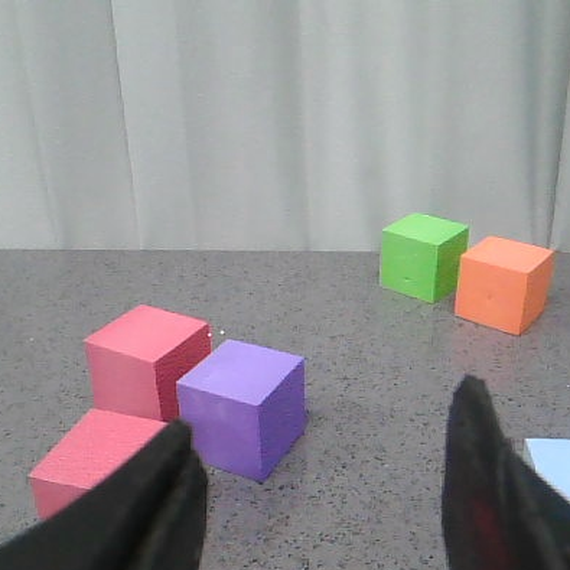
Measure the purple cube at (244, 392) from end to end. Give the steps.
Physical span ≈ 8.4 cm
Edge pixels: (225, 469), (256, 345)
Apparent span = √((256 − 225)² + (469 − 345)²) = 128 px
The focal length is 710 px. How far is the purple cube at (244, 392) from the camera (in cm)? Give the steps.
Distance = focal length × physical span ÷ apparent span = 710 × 8.4 ÷ 128 = 46.6 cm
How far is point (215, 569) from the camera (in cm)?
39.2
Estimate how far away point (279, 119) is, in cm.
72.0
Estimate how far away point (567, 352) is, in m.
0.588
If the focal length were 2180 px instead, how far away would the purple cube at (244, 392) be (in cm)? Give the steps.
Distance = focal length × physical span ÷ apparent span = 2180 × 8.4 ÷ 128 = 143.1 cm
